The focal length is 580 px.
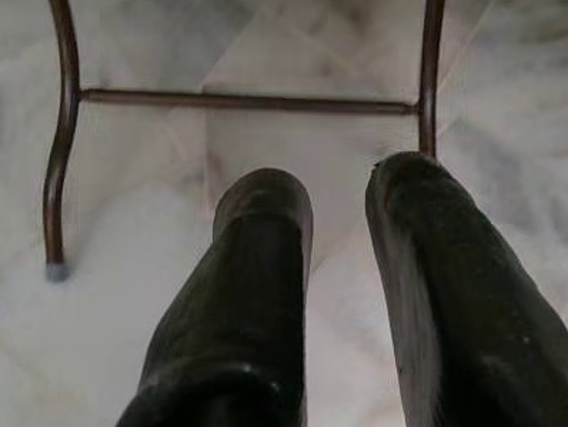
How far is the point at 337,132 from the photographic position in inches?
31.57

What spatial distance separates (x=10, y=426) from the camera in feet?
2.179

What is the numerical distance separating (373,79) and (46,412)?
23.86 inches

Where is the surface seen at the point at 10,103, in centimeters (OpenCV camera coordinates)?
(-39.3, -15.8, 86.3)

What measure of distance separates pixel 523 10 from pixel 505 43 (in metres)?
0.070

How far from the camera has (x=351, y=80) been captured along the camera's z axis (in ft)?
2.731

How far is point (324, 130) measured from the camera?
2.638ft

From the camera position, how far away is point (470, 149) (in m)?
0.780

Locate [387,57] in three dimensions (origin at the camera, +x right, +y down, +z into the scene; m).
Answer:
(0.153, -0.230, 0.845)

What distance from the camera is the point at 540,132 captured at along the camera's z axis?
785mm

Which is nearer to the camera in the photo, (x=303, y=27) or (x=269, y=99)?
(x=269, y=99)

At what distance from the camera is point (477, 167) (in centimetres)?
76.7

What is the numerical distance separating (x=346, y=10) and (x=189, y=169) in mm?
348

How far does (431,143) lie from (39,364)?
1.739 ft

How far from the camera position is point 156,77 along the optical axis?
86.0cm

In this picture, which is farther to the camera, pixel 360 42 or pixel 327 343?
pixel 360 42

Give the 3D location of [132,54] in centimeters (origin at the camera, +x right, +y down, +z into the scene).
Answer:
(-22.5, -23.5, 88.0)

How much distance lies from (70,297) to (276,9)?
0.517 meters

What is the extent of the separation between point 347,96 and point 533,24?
314mm

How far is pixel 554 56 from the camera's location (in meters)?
0.830

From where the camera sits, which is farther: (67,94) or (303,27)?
(303,27)
